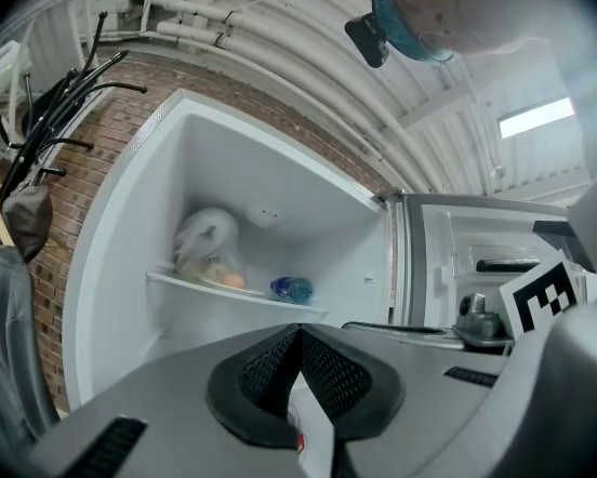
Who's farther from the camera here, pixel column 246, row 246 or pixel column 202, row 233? Looking at pixel column 246, row 246 and pixel column 202, row 233, the one further back is pixel column 246, row 246.
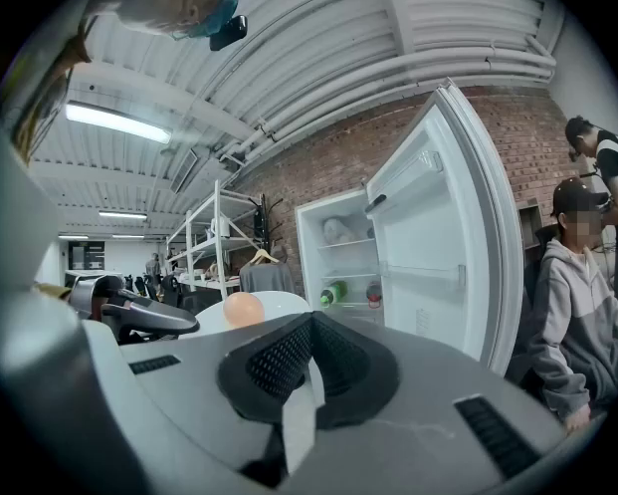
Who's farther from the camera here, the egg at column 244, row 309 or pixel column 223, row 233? Looking at the egg at column 244, row 309 and pixel column 223, row 233, the one further back is pixel column 223, row 233.
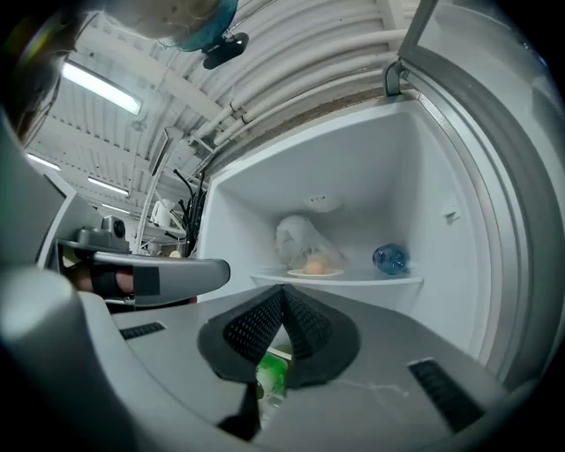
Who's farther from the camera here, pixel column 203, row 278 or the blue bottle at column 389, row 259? Looking at pixel column 203, row 278 and the blue bottle at column 389, row 259, the one further back is the blue bottle at column 389, row 259.
